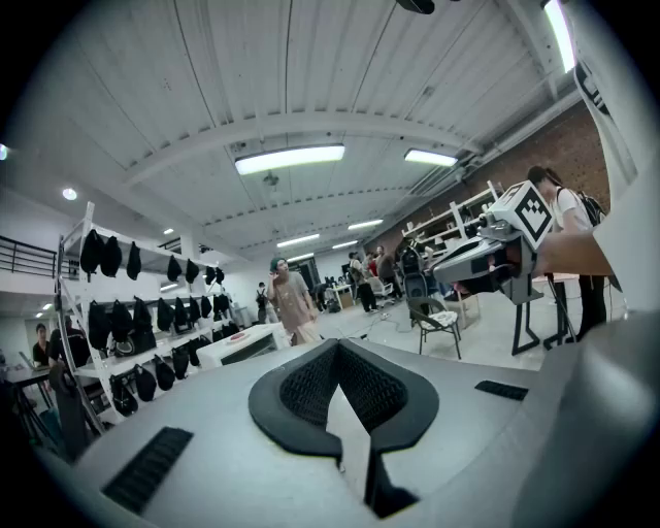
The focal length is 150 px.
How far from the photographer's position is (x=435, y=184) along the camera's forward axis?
11.061 ft

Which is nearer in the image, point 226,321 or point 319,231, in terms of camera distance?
point 226,321

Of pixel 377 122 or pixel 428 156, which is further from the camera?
pixel 428 156

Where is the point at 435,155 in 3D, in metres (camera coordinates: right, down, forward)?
(1.655, -1.744, 1.992)

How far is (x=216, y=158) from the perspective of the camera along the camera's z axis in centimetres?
142.5

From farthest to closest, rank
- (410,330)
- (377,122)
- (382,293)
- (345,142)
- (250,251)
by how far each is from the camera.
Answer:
1. (250,251)
2. (382,293)
3. (410,330)
4. (345,142)
5. (377,122)

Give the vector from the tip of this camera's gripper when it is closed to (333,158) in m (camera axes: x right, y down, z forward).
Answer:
(-0.018, -1.319, 1.594)

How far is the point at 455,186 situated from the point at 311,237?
4.316 m

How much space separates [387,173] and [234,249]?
4746 millimetres

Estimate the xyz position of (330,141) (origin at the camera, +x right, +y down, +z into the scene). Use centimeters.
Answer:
(-5.4, -165.4, 184.0)

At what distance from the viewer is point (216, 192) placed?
6.576 ft

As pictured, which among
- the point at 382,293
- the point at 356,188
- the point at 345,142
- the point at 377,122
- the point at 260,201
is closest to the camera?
the point at 377,122

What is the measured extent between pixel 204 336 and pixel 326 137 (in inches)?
112.64

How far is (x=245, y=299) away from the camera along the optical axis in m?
5.136

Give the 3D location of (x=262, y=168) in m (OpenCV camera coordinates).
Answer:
(-0.808, -1.048, 1.513)

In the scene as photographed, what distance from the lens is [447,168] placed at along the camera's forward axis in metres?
2.838

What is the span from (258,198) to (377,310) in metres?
3.912

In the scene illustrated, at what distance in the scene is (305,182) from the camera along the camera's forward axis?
103.80 inches

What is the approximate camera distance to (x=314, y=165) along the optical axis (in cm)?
226.4

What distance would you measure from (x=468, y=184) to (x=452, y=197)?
62.0 cm

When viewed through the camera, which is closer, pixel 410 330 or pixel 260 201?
pixel 410 330

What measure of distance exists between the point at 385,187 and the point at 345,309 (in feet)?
13.228

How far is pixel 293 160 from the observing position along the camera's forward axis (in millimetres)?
1552

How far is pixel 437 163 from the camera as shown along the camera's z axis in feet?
7.309

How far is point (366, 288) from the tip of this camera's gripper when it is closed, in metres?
4.011

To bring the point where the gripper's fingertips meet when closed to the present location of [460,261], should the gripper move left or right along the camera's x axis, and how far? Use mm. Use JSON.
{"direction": "right", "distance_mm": 165}

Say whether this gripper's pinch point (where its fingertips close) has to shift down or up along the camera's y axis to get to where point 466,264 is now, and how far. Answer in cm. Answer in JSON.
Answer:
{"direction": "up", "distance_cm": 4.9}
